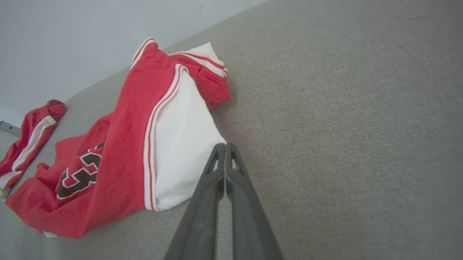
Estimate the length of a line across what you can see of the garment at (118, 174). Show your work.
Real size ≈ 27.0 cm
Endpoints: (65, 236), (218, 60)
Size in pixels = √((218 - 65)² + (236 - 60)²) = 233 px
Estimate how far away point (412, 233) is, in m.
0.10
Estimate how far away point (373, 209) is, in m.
0.12
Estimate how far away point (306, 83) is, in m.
0.19
